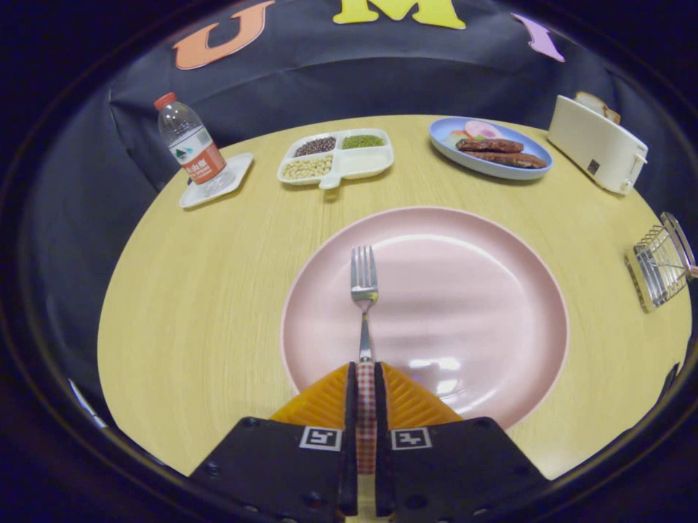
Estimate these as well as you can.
**Question:** distance camera the blue plate located at (490, 149)
[cm] Answer in a sentence.
**Answer:** Along the camera's viewing axis, the blue plate located at (490, 149) is 23.7 centimetres out.

**Question:** distance camera the pink plate located at (478, 290)
[cm] Answer in a sentence.
**Answer:** Along the camera's viewing axis, the pink plate located at (478, 290) is 15.9 centimetres out.

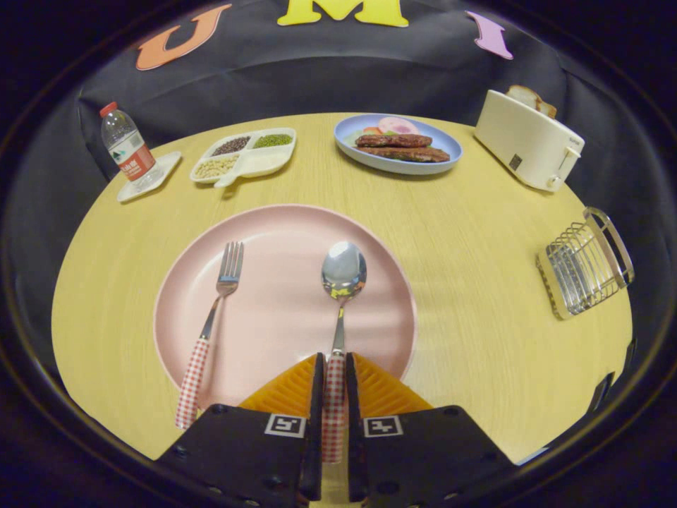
**Question:** distance camera the divided tray located at (243, 156)
[cm] Answer in a sentence.
**Answer:** Along the camera's viewing axis, the divided tray located at (243, 156) is 28.0 centimetres out.

**Question:** distance camera the fork located at (197, 368)
[cm] Answer in a sentence.
**Answer:** Along the camera's viewing axis, the fork located at (197, 368) is 11.0 centimetres out.

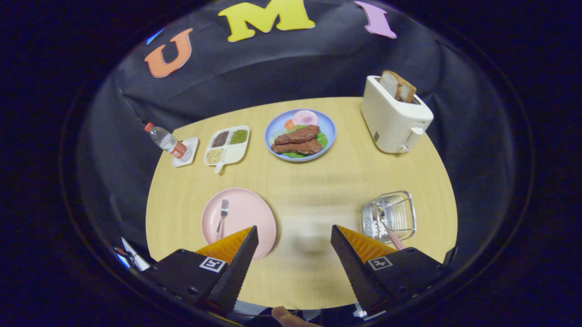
**Question:** distance camera the bench located at (309, 181)
[cm] Answer in a sentence.
**Answer:** Along the camera's viewing axis, the bench located at (309, 181) is 34.7 centimetres out.

**Question:** distance camera the blue food plate located at (328, 128)
[cm] Answer in a sentence.
**Answer:** Along the camera's viewing axis, the blue food plate located at (328, 128) is 40.8 centimetres out.

